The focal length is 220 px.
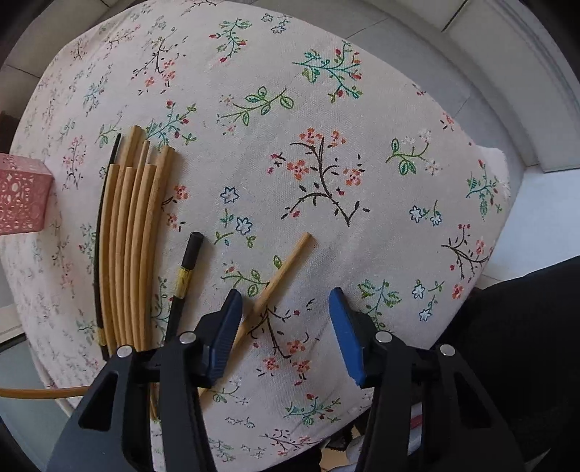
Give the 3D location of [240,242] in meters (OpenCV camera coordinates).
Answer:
(-0.025, 0.001, 0.121)

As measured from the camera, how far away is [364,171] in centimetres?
11.3

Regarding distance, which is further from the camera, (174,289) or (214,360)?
(174,289)

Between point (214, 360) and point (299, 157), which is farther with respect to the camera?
point (299, 157)

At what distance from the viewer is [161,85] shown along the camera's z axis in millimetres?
115

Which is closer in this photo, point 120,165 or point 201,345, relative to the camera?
point 201,345

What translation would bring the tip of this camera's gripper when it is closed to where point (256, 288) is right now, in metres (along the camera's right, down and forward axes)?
(-0.018, -0.010, -0.007)

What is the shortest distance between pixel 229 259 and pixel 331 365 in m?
0.091

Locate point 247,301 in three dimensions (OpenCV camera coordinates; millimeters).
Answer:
(-22, 35, 123)

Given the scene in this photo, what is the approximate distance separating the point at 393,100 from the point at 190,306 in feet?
0.590

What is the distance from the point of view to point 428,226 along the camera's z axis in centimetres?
11.3

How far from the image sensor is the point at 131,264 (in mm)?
122

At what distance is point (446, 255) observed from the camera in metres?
0.114

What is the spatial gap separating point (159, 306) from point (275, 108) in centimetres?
14.5

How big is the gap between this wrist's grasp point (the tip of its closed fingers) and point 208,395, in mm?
101

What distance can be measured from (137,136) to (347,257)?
0.158 m

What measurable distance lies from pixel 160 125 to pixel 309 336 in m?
0.165

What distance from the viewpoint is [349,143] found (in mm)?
112

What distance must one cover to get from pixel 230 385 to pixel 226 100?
0.616 feet

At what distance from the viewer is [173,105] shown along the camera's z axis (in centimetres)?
11.6

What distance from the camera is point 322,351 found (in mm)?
123

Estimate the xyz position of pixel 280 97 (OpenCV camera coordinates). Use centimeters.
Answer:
(-0.3, -8.3, 11.2)

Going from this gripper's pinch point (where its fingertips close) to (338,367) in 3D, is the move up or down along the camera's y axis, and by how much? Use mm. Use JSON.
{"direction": "down", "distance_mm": 45}

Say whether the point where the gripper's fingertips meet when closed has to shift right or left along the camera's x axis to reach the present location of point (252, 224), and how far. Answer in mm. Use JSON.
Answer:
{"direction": "left", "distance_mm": 19}

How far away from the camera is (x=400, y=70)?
10.4 centimetres
